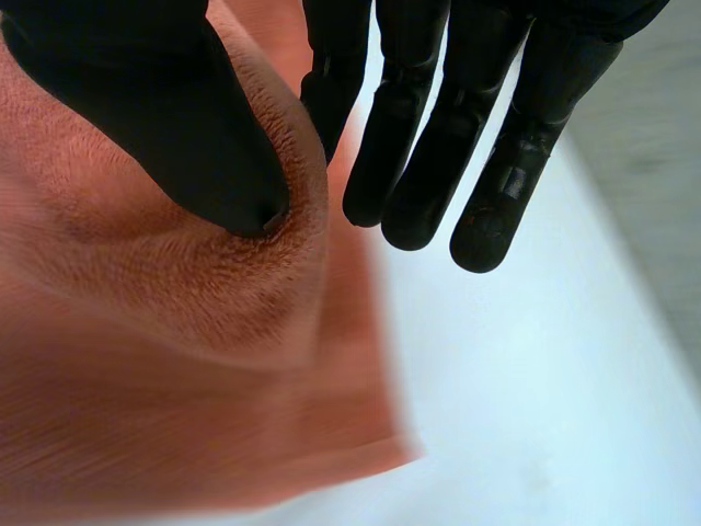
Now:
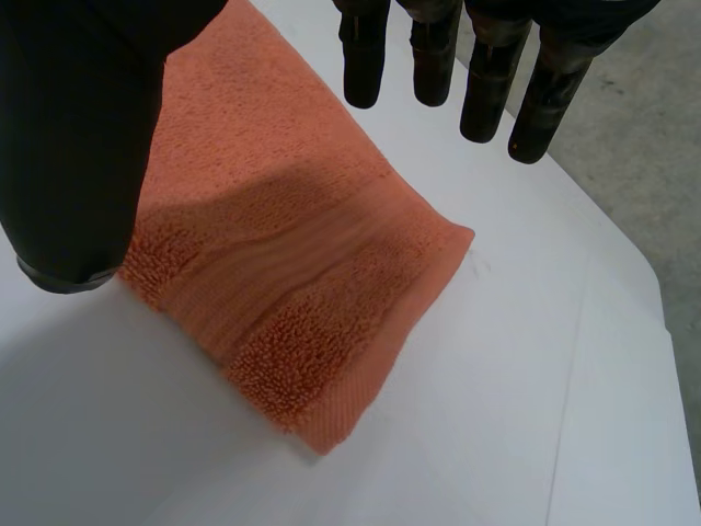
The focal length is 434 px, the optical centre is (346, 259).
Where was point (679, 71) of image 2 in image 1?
out of view
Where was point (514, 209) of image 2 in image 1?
[605, 425]
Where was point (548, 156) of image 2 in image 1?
[669, 344]
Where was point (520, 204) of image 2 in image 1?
[615, 417]
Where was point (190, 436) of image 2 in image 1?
out of view
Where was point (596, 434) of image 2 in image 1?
out of view
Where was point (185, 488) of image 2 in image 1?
out of view
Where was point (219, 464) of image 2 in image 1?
out of view
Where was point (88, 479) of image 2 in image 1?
out of view
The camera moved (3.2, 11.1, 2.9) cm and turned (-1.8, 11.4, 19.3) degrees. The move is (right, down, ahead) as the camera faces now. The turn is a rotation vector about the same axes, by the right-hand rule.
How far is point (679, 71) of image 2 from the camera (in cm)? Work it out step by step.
In image 1: out of view, so can't triangulate
Depth ≈ 50.2 cm
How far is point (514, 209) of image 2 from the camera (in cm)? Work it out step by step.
In image 1: (605, 425)
Lens distortion: small
Without the rotation = (605, 425) rotated by (1.8, -11.4, -19.3) degrees = (531, 323)
Parallax in y = 323 - 209 = 114 px
Pixels from centre = 323 - 259 = 64 px
Depth = (focal length · move down - pixels from centre · move ahead) / parallax = (434 · 11.1 - 64 · 2.9) / 114 = (4817.4 - 185.6) / 114 = 4631.8 / 114 = 40.6 cm
